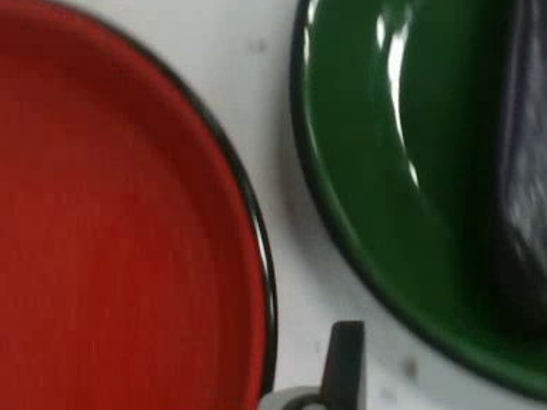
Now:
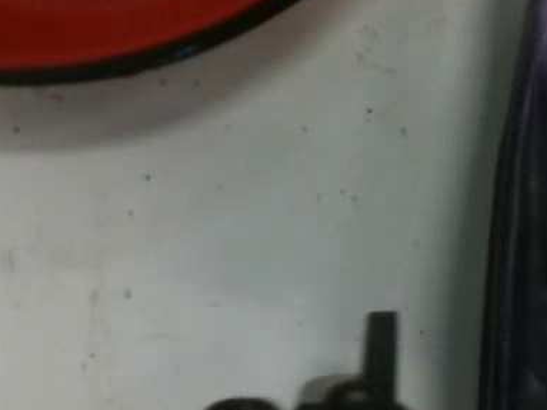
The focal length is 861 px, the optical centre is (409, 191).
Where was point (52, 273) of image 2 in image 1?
out of view
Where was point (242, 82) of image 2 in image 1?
out of view
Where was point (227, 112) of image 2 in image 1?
out of view
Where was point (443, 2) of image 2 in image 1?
out of view
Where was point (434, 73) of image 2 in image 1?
out of view
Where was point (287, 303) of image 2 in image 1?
out of view
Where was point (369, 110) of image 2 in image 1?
out of view
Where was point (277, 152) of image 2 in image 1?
out of view
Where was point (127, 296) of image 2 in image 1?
out of view
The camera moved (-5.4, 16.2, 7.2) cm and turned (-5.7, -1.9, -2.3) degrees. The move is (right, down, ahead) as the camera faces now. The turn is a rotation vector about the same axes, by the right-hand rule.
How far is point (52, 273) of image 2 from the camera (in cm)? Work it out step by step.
In image 1: out of view, so can't triangulate
Depth by eye ≈ 24.0 cm
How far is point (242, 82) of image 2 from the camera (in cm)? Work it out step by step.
In image 1: out of view, so can't triangulate
Depth by eye ≈ 23.9 cm
